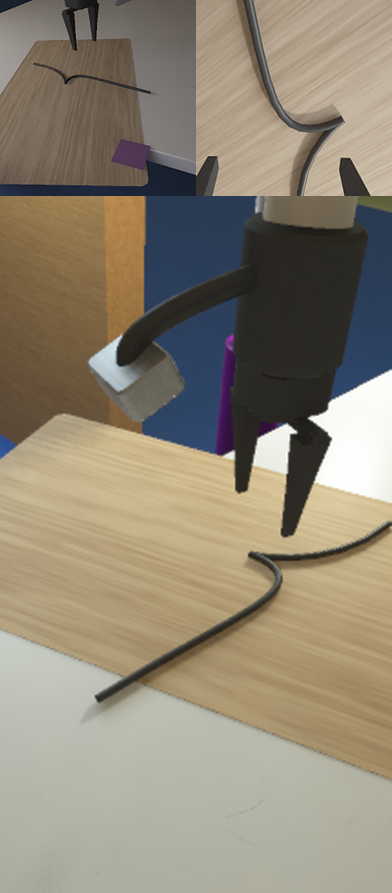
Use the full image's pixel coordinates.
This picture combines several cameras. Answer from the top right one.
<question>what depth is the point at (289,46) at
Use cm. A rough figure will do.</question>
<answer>about 21 cm</answer>
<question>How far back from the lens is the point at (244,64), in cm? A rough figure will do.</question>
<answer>about 21 cm</answer>
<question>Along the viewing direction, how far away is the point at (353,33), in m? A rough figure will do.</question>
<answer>about 0.20 m</answer>
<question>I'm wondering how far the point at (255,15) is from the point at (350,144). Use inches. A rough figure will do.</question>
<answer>about 5 in</answer>
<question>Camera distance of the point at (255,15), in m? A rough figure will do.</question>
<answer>about 0.19 m</answer>
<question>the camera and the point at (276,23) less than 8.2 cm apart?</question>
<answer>no</answer>
